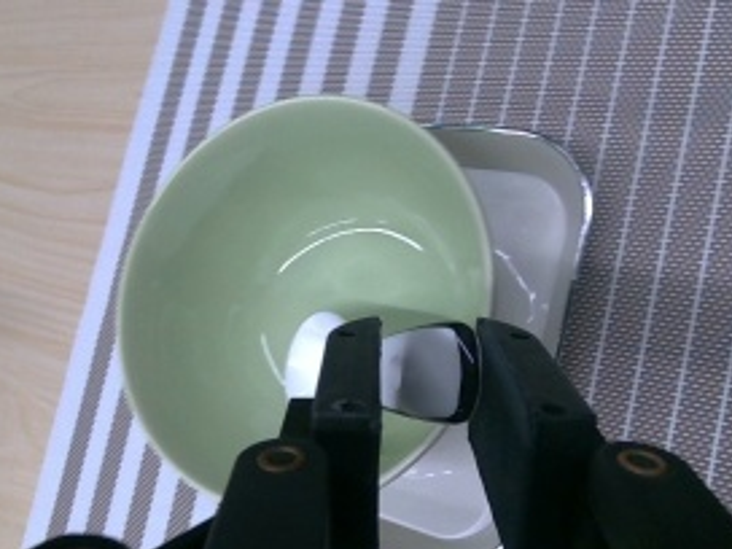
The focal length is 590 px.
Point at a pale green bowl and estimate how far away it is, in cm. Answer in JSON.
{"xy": [316, 216], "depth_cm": 21.4}
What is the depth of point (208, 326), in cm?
20.9
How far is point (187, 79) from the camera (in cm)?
28.9
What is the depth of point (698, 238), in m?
0.19
